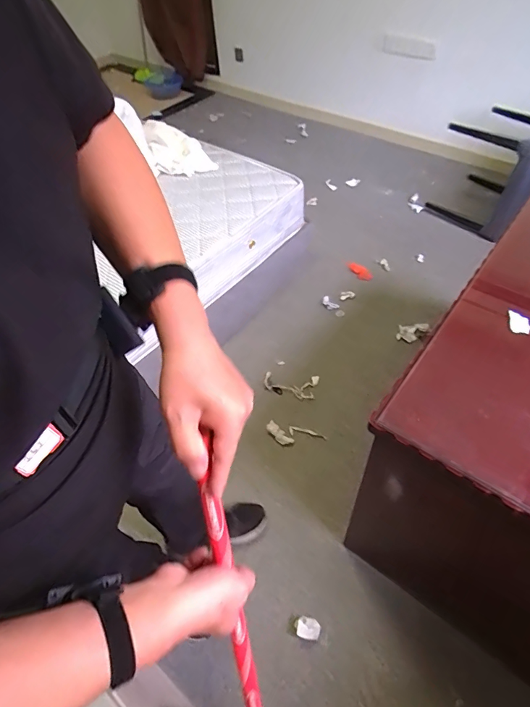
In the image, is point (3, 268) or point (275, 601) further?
point (275, 601)

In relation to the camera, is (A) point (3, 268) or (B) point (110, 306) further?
(B) point (110, 306)

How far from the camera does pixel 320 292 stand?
1.83m

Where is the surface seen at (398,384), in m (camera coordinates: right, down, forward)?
(0.229, 0.053, 0.695)

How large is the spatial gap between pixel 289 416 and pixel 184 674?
32.15 inches

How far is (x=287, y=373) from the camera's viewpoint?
1.66 meters

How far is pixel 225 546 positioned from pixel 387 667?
90.7 centimetres

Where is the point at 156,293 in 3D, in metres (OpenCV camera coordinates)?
(-0.103, -0.057, 0.387)

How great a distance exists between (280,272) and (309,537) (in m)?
1.11

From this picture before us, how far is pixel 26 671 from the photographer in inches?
10.96

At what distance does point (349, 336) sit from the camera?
172.1 cm

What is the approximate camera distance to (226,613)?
40.5 cm

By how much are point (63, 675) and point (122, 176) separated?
415mm

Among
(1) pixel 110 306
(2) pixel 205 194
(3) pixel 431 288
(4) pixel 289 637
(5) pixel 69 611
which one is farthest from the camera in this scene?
(3) pixel 431 288

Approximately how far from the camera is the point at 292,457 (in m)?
1.42

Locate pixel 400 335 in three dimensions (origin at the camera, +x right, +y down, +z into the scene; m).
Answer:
(0.559, -0.073, 1.680)

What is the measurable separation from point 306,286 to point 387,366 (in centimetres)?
51.5

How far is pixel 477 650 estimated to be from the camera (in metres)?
1.03

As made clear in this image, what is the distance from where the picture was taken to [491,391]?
67.5 centimetres

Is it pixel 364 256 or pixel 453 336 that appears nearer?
pixel 453 336

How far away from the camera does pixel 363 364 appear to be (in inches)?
64.55

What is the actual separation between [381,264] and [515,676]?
60.98 inches

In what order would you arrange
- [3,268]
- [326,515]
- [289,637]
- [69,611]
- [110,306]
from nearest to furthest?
[3,268] → [69,611] → [110,306] → [289,637] → [326,515]
